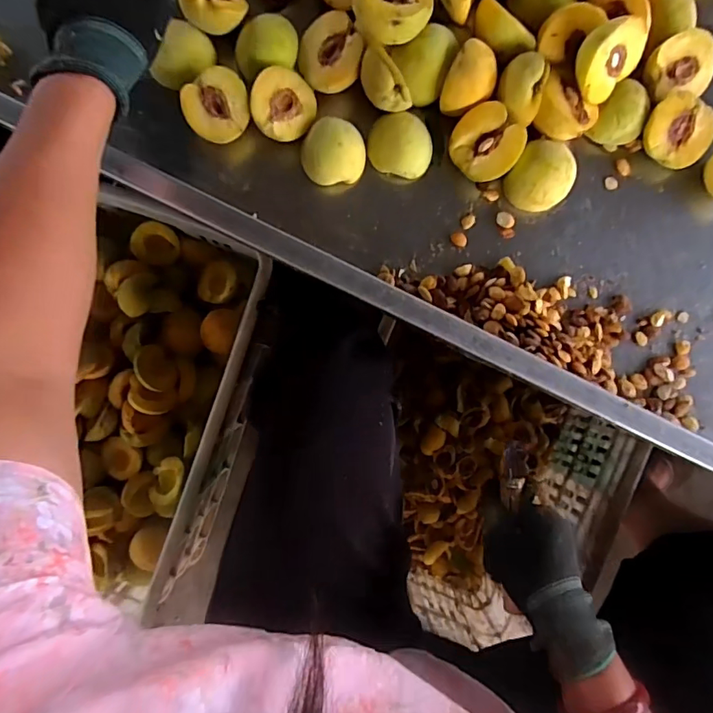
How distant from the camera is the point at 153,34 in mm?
346

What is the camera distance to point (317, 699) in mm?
227

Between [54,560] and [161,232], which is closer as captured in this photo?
[54,560]

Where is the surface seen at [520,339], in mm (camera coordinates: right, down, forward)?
(139, -15, 419)

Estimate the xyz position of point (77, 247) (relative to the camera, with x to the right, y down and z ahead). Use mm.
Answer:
(-179, -70, 312)

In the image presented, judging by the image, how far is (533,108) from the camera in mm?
414

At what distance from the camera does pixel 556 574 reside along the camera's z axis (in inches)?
15.03

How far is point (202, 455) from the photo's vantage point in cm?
56.5

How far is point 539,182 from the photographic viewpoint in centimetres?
43.0

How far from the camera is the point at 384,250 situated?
1.492 ft

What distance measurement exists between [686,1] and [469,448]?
55.3cm

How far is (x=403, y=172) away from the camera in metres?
0.446

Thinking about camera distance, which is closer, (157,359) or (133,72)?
(133,72)

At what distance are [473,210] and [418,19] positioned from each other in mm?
160

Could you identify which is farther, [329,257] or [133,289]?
[133,289]

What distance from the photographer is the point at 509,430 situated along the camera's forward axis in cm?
74.5

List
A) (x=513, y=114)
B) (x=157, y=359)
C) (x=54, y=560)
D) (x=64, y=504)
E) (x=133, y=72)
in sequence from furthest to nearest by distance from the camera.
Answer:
(x=157, y=359) > (x=513, y=114) > (x=133, y=72) > (x=64, y=504) > (x=54, y=560)

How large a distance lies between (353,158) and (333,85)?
0.215 ft

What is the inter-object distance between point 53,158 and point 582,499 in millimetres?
664

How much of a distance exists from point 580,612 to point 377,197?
383mm

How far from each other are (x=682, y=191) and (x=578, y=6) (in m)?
0.189

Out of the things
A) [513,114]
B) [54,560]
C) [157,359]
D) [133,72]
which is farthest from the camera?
[157,359]

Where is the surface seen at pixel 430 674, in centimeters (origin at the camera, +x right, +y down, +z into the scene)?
(6.2, 26.5, 41.6)
